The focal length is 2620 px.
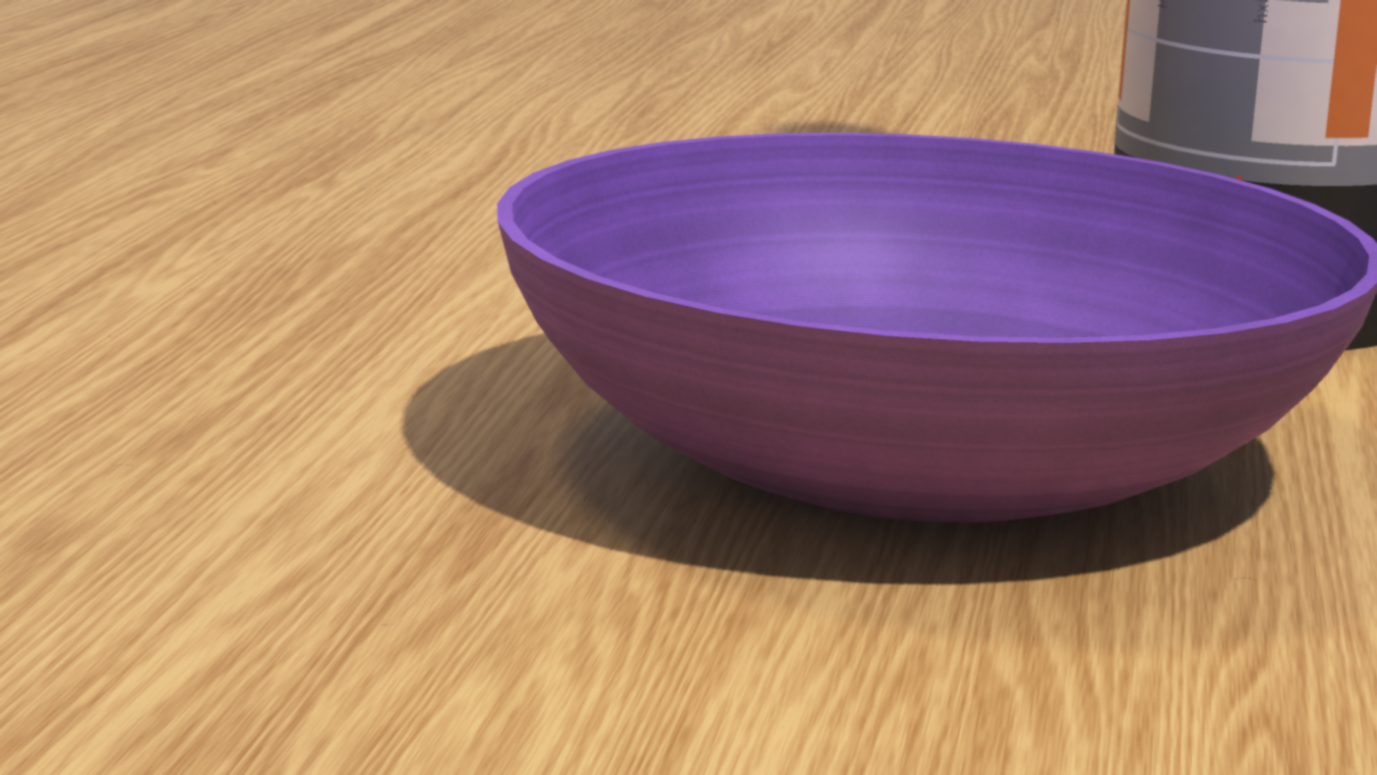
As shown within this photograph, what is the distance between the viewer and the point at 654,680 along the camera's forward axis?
418mm

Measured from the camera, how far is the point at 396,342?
1.955ft

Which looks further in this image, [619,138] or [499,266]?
[619,138]

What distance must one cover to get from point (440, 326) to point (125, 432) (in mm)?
103

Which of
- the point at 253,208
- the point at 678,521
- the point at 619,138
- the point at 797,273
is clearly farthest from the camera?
the point at 619,138

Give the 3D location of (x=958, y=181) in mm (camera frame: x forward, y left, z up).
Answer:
(594, -61, 47)

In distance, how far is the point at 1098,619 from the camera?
0.450 meters

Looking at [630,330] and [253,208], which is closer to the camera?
[630,330]

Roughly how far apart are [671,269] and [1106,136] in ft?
1.076

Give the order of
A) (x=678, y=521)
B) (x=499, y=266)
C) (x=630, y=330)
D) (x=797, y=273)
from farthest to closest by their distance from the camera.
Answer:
(x=499, y=266)
(x=797, y=273)
(x=678, y=521)
(x=630, y=330)

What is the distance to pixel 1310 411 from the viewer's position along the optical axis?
57.2cm

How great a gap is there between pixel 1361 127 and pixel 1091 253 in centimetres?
7.6

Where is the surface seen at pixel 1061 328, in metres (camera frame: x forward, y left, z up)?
(0.574, -0.082, 0.013)

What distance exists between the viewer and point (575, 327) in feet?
1.555

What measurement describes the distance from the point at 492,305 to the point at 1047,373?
22.1cm

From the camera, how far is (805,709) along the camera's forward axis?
0.409 m

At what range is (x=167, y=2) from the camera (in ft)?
3.440

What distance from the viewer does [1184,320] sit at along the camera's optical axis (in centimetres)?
55.9

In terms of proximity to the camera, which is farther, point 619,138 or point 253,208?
point 619,138

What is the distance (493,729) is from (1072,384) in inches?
4.54

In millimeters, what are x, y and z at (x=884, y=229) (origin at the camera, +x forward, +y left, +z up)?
(593, -44, 36)

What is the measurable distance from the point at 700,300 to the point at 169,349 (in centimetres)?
11.9

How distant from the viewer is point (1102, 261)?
22.81 inches
